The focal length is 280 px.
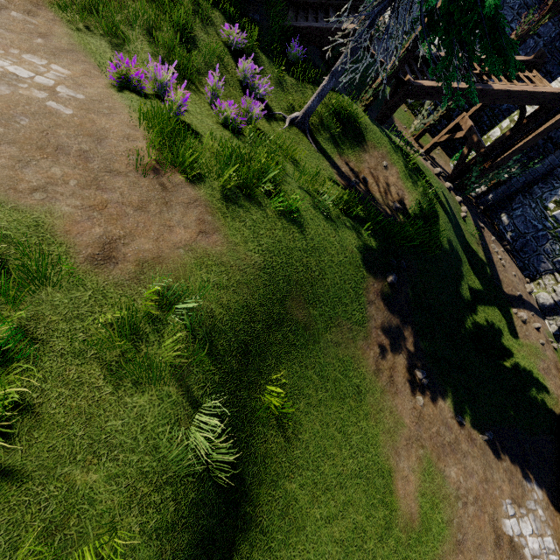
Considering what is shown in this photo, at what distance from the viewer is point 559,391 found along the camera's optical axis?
9.28 m

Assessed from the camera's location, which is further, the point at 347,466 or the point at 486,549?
the point at 486,549

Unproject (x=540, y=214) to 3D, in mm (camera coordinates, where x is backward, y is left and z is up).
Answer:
(-12789, -11890, 2977)

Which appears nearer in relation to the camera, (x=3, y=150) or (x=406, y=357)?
(x=3, y=150)

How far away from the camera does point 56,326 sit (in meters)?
2.92

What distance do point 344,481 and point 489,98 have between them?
1377 cm

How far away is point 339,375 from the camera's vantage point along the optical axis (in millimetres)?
5578

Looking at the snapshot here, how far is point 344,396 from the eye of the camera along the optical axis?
5.48 meters

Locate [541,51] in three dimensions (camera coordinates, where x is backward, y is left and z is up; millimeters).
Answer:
(-11812, -11019, 9653)

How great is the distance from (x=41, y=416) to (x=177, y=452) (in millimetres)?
1279

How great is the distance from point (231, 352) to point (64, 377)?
191cm

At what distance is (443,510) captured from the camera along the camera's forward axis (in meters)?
5.41

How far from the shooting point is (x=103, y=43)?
6.12 metres

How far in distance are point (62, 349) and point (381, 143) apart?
10.4 m

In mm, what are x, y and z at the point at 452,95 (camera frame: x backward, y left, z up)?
(-10703, -6606, 7041)

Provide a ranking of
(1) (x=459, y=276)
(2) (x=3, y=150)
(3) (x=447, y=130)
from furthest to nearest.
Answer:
(3) (x=447, y=130) > (1) (x=459, y=276) > (2) (x=3, y=150)

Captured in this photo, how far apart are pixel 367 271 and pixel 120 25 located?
799 cm

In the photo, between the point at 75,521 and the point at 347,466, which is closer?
the point at 75,521

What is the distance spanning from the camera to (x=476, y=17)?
4.68 metres

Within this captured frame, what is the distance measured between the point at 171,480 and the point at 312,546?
273cm

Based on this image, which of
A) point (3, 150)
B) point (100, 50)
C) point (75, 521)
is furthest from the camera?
point (100, 50)

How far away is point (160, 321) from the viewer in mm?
3502

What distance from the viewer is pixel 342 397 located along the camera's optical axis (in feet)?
17.9
